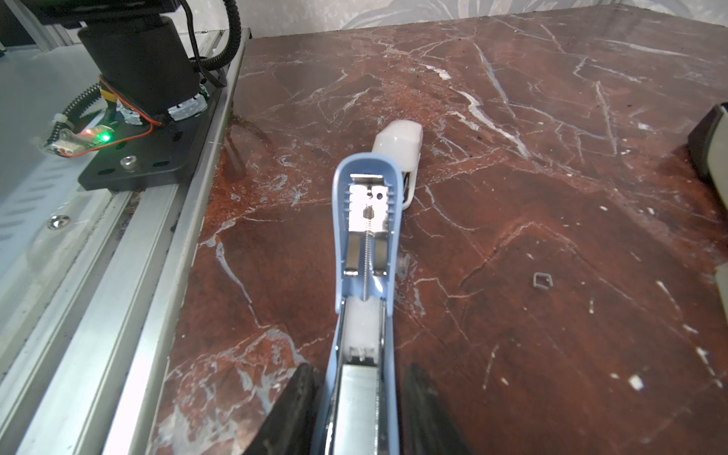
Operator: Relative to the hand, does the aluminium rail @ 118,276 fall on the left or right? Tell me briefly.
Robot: Measured against the claw, the aluminium rail @ 118,276 lies left.
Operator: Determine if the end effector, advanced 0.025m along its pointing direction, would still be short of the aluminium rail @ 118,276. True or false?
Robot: true
